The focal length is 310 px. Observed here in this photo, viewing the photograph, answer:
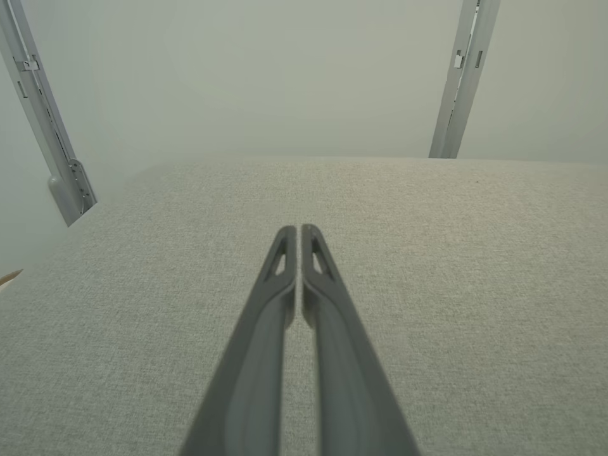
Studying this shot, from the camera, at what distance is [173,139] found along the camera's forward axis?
788 millimetres

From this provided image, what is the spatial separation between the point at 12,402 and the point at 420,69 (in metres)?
0.828

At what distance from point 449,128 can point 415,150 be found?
9.1 cm

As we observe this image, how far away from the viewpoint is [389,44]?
663 mm

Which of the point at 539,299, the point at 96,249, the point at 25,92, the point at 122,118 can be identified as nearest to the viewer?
the point at 539,299

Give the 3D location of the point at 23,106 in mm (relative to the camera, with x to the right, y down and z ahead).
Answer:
(-613, -265, 607)

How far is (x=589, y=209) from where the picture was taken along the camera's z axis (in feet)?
1.177

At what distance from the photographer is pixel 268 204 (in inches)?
14.45

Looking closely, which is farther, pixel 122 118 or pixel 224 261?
pixel 122 118

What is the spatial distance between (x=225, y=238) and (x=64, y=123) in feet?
2.532

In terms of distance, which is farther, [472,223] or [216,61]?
[216,61]

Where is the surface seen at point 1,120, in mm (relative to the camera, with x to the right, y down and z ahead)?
(-611, -218, 557)

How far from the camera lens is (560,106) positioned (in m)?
0.730

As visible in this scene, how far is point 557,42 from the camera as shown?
65.3 centimetres

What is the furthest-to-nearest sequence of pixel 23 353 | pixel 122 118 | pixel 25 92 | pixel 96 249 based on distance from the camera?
pixel 122 118 → pixel 25 92 → pixel 96 249 → pixel 23 353

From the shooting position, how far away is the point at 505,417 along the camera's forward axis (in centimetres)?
19.2

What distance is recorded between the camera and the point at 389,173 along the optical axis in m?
0.442

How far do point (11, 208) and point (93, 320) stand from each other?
585 millimetres

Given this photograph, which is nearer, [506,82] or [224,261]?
[224,261]

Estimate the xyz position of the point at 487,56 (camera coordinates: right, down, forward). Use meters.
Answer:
(0.402, -0.375, 0.673)

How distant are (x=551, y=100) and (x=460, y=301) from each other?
2.438ft

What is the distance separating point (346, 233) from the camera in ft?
1.043

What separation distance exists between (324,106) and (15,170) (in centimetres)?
70.1
